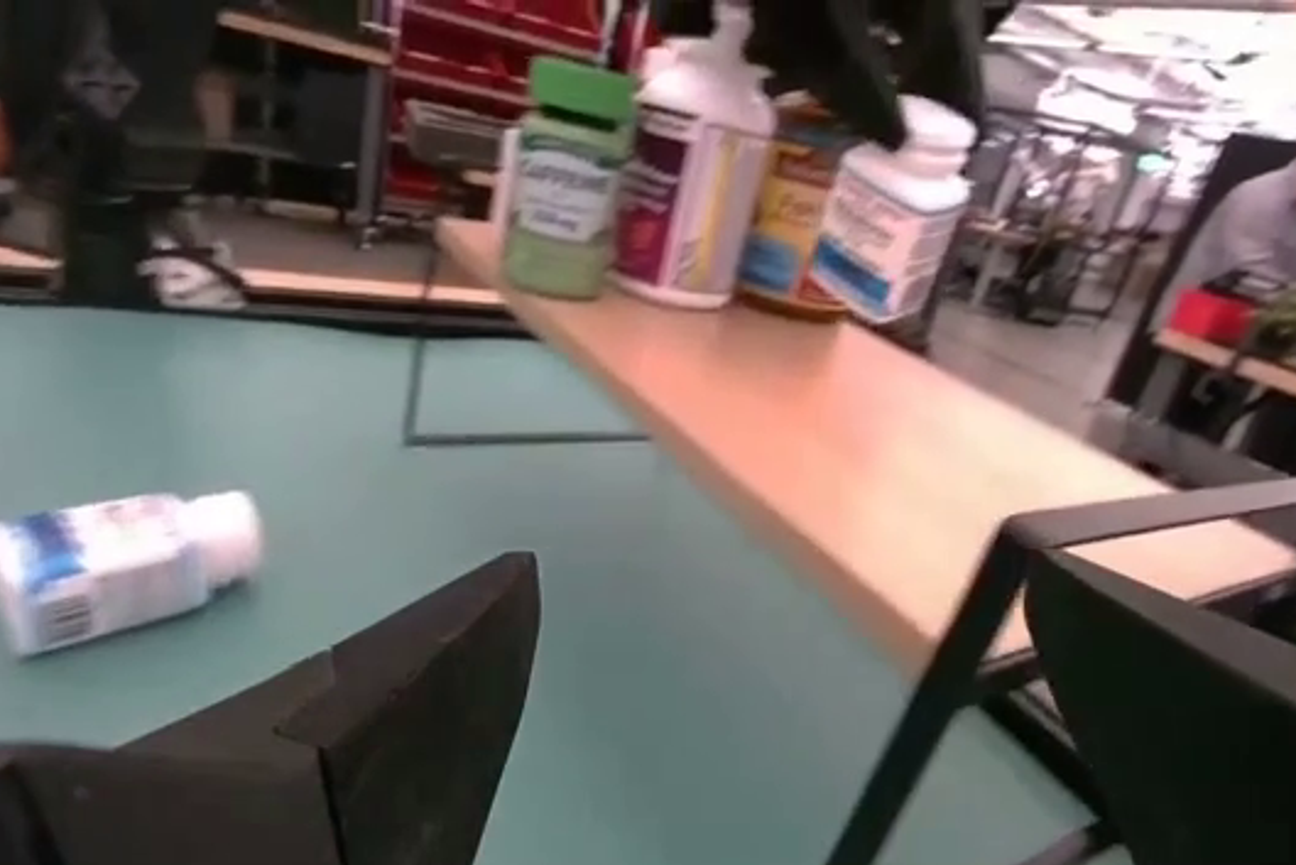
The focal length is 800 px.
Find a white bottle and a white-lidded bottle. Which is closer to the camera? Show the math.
White bottle: pixel (116, 564), depth ≈ 29.0 cm
White-lidded bottle: pixel (704, 106), depth ≈ 33.8 cm
Depths: 29.0 < 33.8
Closer to the camera: white bottle
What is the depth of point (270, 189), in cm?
385.3
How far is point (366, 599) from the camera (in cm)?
36.5
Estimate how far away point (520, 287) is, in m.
0.360
